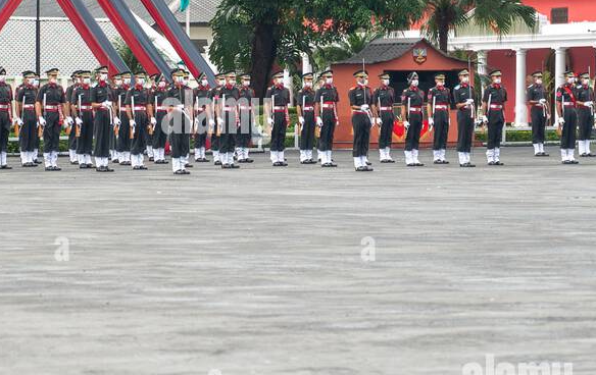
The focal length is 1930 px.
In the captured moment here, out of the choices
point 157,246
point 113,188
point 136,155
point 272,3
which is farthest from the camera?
point 272,3

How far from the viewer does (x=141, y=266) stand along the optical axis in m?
16.3

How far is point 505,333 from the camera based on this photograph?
11.9 m

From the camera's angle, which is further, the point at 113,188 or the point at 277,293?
the point at 113,188

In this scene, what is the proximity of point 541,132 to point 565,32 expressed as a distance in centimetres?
2777

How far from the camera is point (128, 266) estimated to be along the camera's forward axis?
53.6 feet

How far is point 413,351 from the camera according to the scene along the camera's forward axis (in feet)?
36.6

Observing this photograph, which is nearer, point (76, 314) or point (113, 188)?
point (76, 314)

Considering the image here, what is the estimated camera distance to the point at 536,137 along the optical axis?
149 feet

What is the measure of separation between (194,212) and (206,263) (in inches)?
284

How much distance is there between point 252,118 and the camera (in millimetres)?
47448

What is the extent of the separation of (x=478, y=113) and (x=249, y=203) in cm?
3380

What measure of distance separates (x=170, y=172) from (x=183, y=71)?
5.83 metres

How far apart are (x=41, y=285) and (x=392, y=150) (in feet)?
126

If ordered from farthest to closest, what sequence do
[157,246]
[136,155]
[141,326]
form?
[136,155]
[157,246]
[141,326]

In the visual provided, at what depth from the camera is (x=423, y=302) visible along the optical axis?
1368 cm

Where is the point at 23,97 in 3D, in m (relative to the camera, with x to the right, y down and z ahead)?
(-5.54, -1.83, 38.91)

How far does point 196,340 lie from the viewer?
1154 centimetres

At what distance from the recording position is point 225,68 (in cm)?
5621

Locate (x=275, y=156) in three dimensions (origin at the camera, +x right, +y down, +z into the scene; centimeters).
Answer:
(-49, -66, 4101)

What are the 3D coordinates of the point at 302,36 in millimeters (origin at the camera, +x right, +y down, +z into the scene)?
(127, -4208, 53696)

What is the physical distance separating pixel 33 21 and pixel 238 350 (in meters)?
67.4

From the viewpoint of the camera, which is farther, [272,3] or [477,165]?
[272,3]
